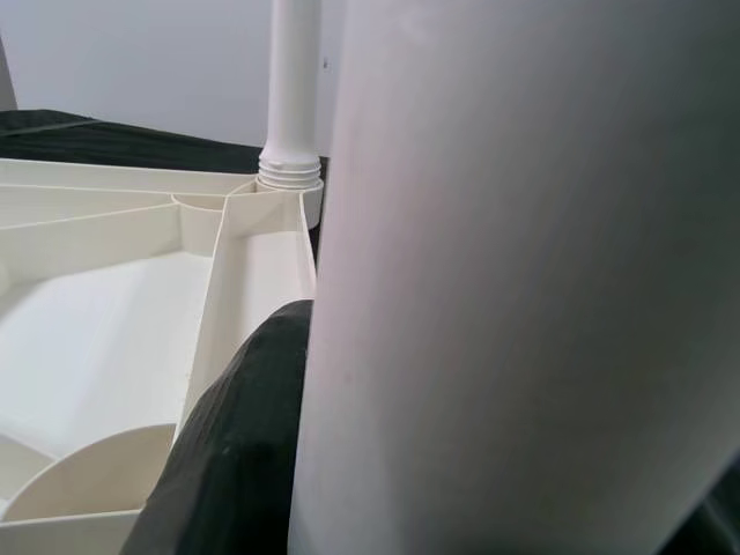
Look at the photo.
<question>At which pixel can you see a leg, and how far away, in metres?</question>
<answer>column 520, row 279, 0.047 meters</answer>
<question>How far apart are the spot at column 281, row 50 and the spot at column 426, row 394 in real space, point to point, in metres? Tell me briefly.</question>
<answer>About 0.344 meters apart.</answer>
